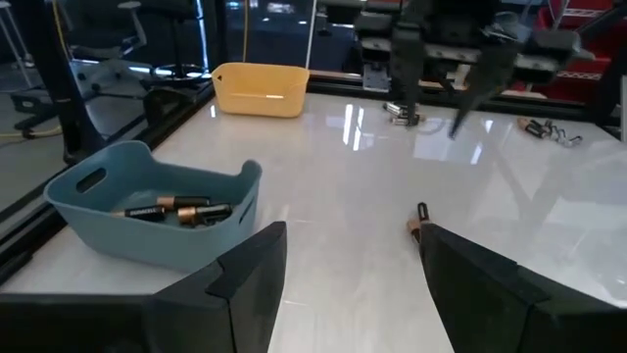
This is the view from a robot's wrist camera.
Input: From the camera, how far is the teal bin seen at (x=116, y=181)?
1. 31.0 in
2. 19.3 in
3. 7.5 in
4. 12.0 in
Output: 4
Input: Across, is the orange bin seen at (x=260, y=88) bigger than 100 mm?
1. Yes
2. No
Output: 1
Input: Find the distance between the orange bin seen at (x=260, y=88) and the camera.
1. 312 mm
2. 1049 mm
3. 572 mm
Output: 3
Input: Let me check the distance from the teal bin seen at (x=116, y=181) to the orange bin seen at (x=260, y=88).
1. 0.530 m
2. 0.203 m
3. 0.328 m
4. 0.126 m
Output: 3
